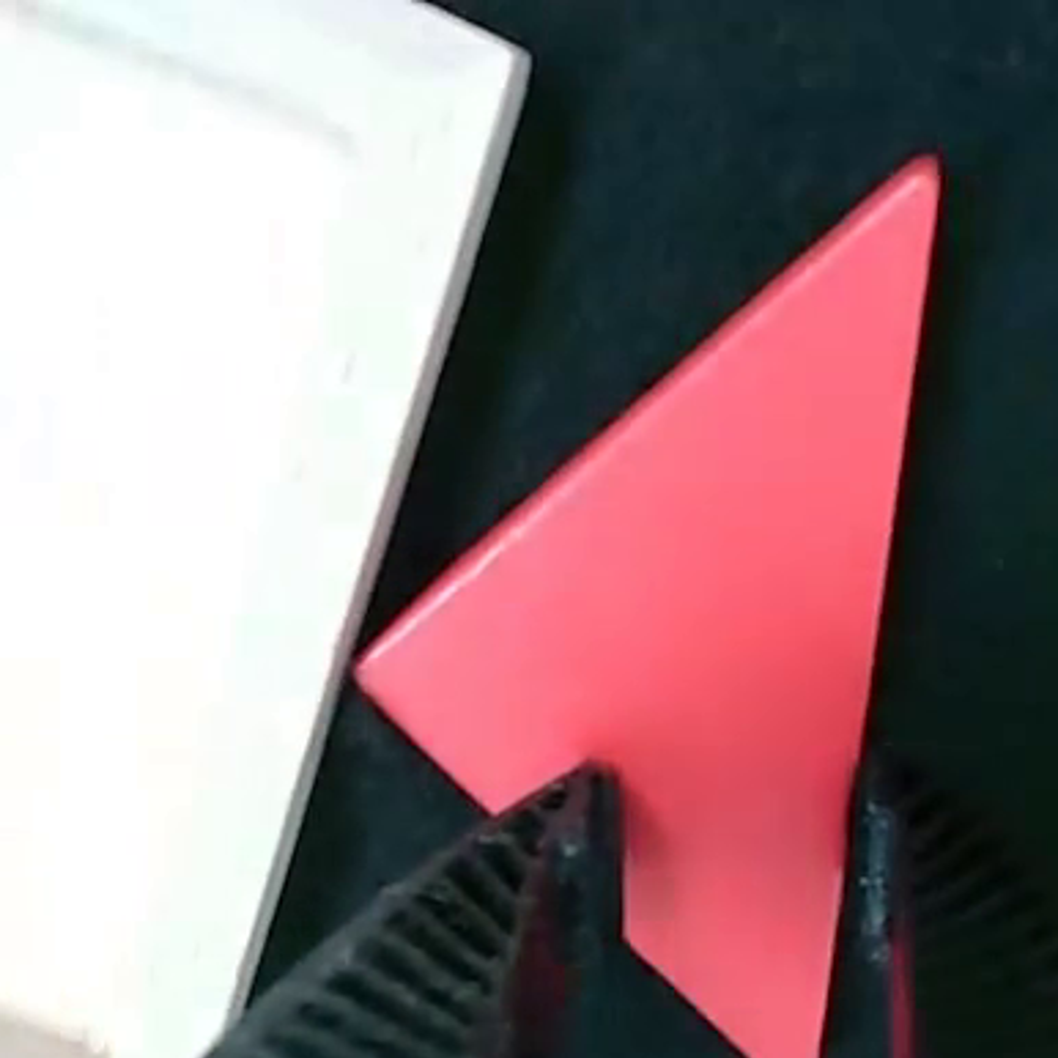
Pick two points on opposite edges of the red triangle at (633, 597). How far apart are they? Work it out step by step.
Physical span: about 4.0 cm
Edge pixels: (451, 573), (874, 631)
Span in pixels = sqrt((874 - 451)^2 + (631 - 573)^2) = 427 px
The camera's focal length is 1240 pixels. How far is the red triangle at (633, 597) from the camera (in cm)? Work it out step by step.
Depth = focal length * physical span / span in pixels = 1240 * 4.0 / 427 = 11.6 cm
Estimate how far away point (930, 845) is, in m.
0.111
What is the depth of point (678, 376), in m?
0.108
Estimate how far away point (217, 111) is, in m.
0.101
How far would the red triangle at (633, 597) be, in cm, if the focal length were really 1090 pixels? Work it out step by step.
Depth = focal length * physical span / span in pixels = 1090 * 4.0 / 427 = 10.2 cm
